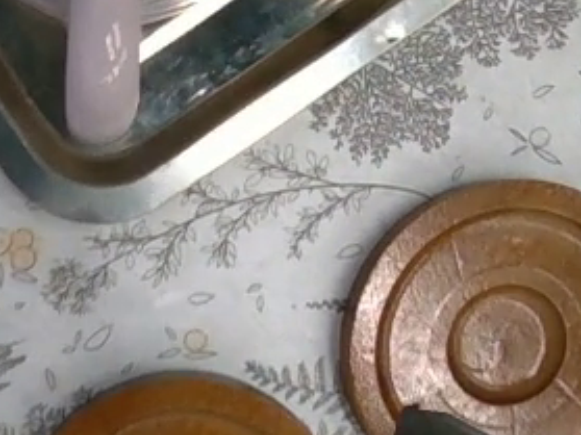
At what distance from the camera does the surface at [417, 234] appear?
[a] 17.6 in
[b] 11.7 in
[b] 11.7 in
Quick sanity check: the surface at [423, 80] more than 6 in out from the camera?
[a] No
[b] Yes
[b] Yes
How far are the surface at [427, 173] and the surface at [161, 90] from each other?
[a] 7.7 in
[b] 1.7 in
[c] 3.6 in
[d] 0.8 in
[c] 3.6 in
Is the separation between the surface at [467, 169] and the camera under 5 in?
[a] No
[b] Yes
[a] No
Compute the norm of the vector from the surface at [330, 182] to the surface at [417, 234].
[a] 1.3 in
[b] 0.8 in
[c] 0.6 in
[a] 1.3 in
